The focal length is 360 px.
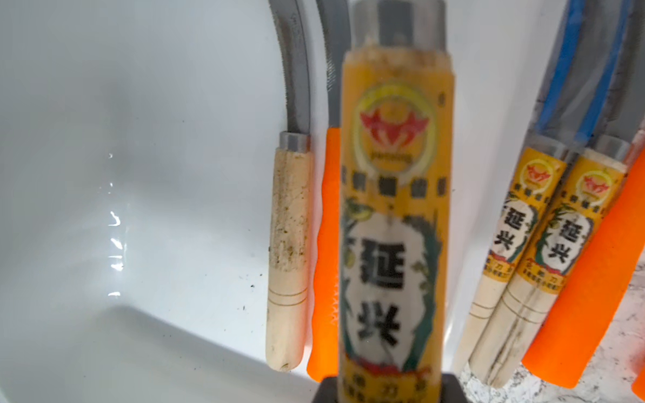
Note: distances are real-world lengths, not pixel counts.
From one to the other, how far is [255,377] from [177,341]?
0.193 ft

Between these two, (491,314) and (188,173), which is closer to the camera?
(491,314)

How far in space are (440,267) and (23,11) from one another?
0.209 meters

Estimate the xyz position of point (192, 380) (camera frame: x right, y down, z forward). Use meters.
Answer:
(-0.083, 0.110, 0.259)

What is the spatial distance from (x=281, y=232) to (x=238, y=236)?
0.046 meters

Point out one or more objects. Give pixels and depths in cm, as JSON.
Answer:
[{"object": "yellow-labelled wooden handle", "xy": [390, 236], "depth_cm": 5.8}]

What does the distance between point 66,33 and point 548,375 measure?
30.1 centimetres

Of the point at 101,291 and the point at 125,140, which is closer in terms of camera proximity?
the point at 125,140

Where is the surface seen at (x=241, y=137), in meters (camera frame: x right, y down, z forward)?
(-0.046, -0.036, 0.223)

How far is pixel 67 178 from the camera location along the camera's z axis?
0.773 ft

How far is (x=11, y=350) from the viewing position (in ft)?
0.743

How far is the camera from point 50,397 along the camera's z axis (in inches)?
9.07

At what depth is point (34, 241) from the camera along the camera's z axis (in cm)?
22.7

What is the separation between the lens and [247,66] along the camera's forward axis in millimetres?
211

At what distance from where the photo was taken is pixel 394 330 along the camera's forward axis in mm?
60

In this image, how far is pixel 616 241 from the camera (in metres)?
0.156

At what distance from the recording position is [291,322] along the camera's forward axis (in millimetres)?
220

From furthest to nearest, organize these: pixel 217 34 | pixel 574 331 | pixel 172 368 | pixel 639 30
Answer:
pixel 172 368 → pixel 217 34 → pixel 574 331 → pixel 639 30
